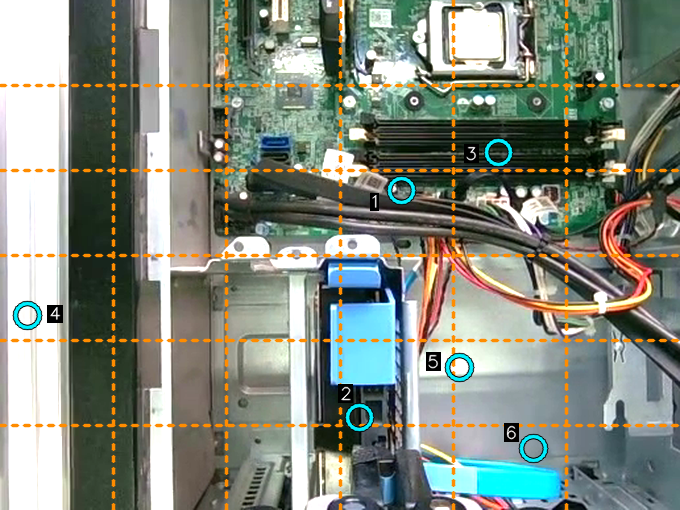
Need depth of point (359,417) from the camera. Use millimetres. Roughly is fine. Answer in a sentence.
In camera coordinates, point (359,417) has a depth of 169 mm.
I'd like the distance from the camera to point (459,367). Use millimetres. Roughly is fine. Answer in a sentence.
The z-distance from the camera to point (459,367) is 322 mm.
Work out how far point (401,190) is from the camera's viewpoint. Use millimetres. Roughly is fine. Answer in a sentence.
From the lens, point (401,190) is about 307 mm away.
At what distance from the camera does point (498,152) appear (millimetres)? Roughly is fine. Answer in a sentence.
From the lens, point (498,152) is about 306 mm away.
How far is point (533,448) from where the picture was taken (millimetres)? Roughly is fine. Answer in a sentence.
By my estimate, point (533,448) is 320 mm from the camera.
